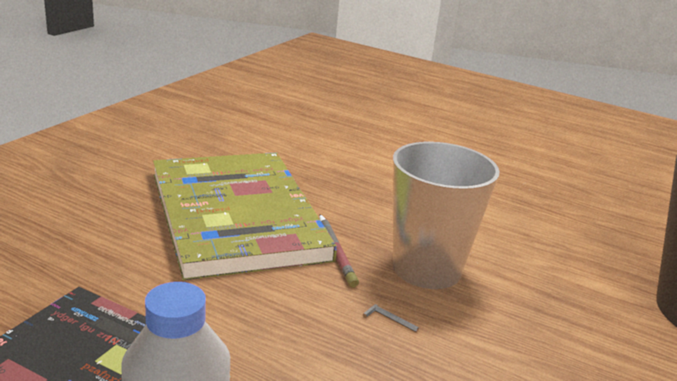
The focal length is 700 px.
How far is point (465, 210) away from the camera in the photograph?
1.878ft

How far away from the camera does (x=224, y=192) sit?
2.305ft

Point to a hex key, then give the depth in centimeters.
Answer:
(390, 317), 57.3 centimeters

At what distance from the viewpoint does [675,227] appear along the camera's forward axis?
58.1 centimetres

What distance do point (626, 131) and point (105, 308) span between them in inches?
30.97

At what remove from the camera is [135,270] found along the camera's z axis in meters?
0.602

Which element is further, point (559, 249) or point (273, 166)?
point (273, 166)

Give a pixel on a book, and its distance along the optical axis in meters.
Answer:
(239, 215), 0.664 meters

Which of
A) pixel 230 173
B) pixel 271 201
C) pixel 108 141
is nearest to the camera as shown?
pixel 271 201

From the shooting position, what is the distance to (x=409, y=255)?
608 mm

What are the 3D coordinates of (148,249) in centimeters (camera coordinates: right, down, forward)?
(-17.0, 5.3, 63.1)

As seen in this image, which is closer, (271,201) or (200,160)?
(271,201)

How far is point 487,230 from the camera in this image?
719 millimetres

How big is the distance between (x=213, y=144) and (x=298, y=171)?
4.60 inches

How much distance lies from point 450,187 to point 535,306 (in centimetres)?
14.1

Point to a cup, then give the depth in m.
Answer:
(437, 210), 0.571 m

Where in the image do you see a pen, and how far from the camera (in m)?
(341, 257), 0.633 m

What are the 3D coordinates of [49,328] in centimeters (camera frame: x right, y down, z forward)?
(-20.3, 9.7, 49.6)

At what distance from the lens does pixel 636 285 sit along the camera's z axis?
654 millimetres

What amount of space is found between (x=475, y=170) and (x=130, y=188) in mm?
353

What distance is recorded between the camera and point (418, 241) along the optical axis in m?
0.594
